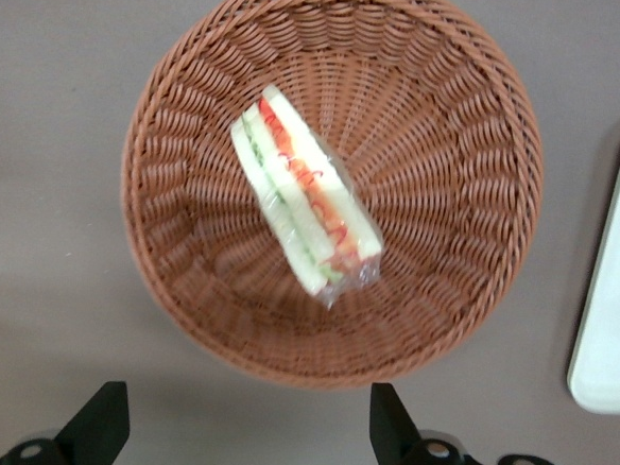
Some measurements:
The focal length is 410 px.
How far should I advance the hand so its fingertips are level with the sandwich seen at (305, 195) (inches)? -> 3.5 inches
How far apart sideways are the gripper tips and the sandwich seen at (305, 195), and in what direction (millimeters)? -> right 25 millimeters
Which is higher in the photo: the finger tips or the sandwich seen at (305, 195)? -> the sandwich seen at (305, 195)
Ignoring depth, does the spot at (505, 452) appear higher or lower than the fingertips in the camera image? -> lower
